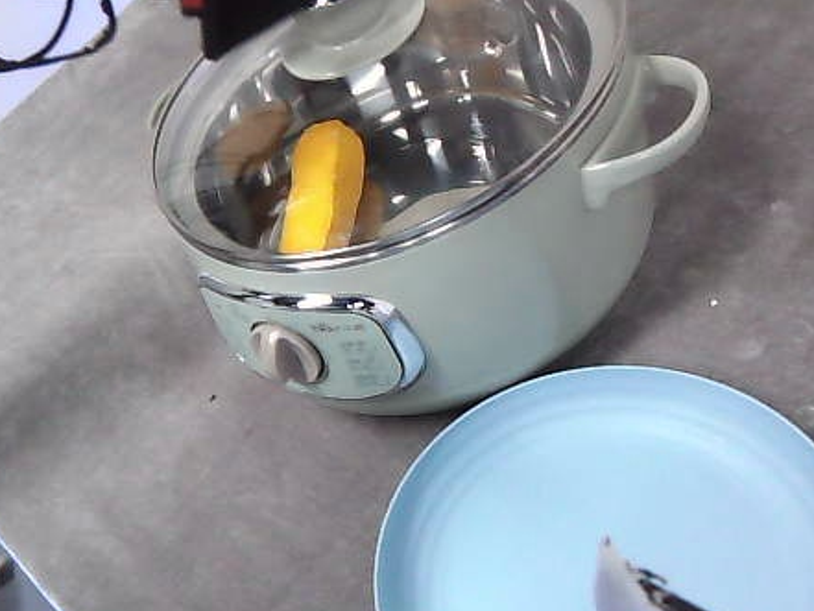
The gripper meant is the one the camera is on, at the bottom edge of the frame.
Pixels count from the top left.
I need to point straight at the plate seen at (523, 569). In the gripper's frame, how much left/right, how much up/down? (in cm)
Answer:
9.6 right and 13.0 down
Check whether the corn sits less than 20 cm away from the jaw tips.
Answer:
No.
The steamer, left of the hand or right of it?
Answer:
right
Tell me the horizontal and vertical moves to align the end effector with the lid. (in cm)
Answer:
4.8 right and 6.5 up
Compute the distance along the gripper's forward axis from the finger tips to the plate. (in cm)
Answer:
21.8
